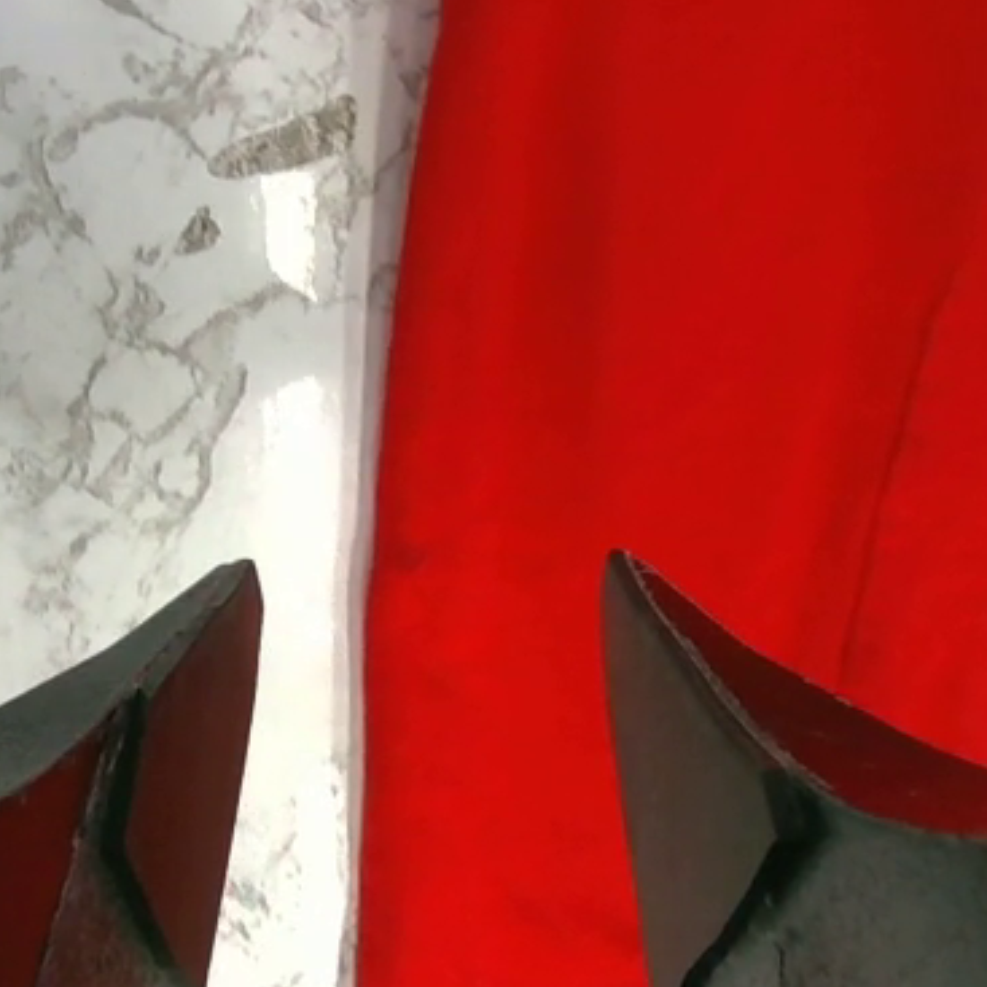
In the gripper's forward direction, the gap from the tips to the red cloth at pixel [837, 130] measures 105 mm.
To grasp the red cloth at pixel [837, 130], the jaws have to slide right.
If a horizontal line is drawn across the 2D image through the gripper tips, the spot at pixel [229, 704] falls below it.
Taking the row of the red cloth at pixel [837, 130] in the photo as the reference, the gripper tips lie below it.
